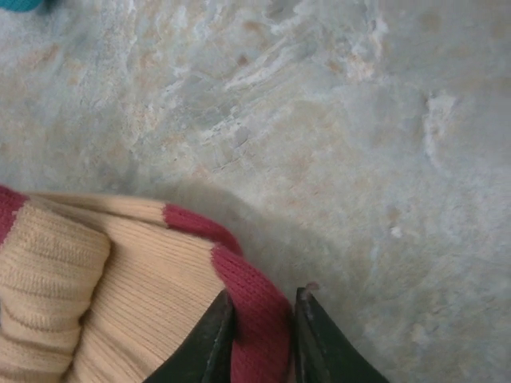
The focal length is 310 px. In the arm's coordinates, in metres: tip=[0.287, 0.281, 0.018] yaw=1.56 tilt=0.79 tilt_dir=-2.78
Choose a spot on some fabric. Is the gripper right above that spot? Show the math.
Fabric: at (108, 278)
Where the gripper would land: (265, 306)
Error right in the picture ≈ -0.062 m
Error up in the picture ≈ 0.008 m
Picture right, in the arm's axes = (cos(yaw), sin(yaw)) = (cos(1.56), sin(1.56)) = (0.011, 1.000)
Picture up, in the arm's axes = (-sin(yaw), cos(yaw)) = (-1.000, 0.011)
Move = error right × picture right + error up × picture up = -0.062 × (0.011, 1.000) + 0.008 × (-1.000, 0.011) = (-0.009, -0.062) m
Target = tip + move = (0.287, 0.281) + (-0.009, -0.062) = (0.278, 0.219) m
Distance to move = √((-0.009)² + (-0.062)²) = 0.063 m
Lined up (within 0.02 m)? 0.063 ≥ 0.02, so no
